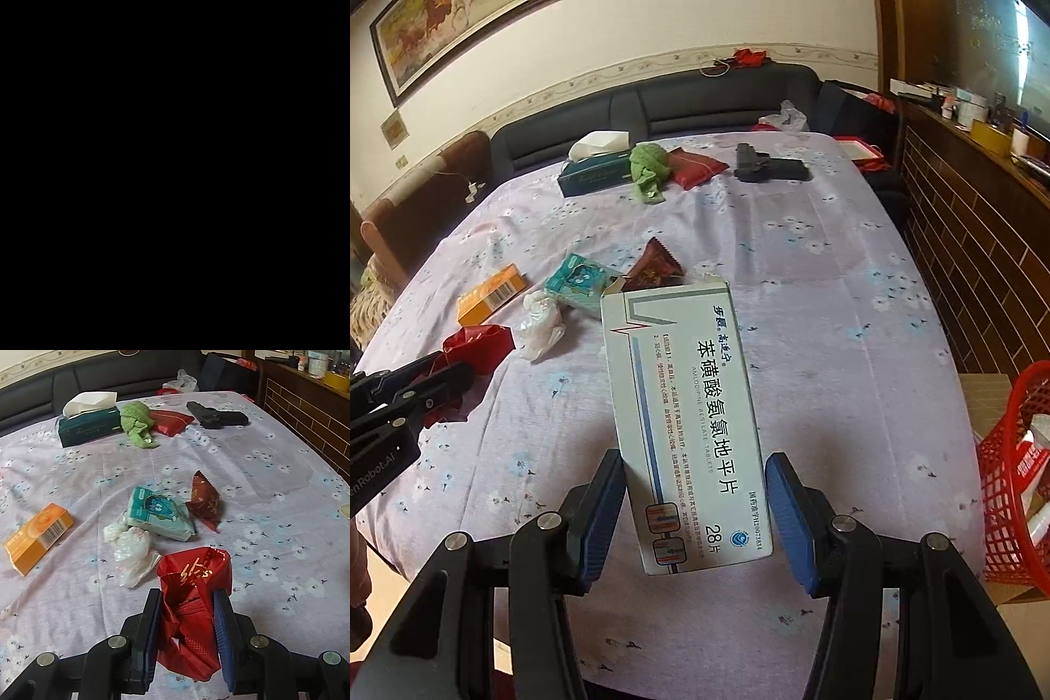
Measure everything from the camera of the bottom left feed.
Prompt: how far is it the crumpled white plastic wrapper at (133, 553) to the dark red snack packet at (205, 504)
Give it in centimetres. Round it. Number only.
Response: 11

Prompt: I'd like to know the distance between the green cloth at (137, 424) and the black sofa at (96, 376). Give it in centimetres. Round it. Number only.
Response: 114

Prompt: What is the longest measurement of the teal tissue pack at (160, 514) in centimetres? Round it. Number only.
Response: 8

